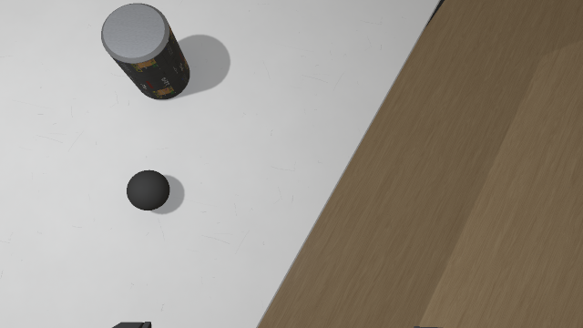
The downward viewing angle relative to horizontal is 77 degrees.
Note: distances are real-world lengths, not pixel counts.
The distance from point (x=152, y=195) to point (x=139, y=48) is 6.5 inches.
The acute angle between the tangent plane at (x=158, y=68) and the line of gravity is 0 degrees.
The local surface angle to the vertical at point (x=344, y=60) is 90 degrees.
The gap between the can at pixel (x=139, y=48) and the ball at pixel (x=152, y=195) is 4.0 inches.
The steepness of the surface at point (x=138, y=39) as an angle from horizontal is 0 degrees.
